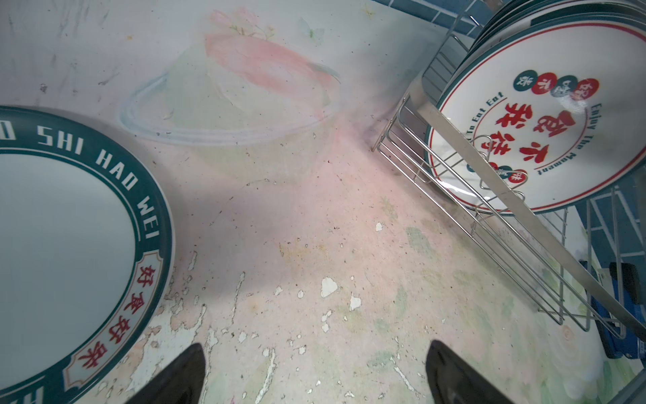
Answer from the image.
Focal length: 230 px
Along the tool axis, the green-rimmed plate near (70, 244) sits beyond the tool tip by 9 centimetres.
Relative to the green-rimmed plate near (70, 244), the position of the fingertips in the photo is lower.
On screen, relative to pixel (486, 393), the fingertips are higher.
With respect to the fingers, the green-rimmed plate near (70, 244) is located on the left.
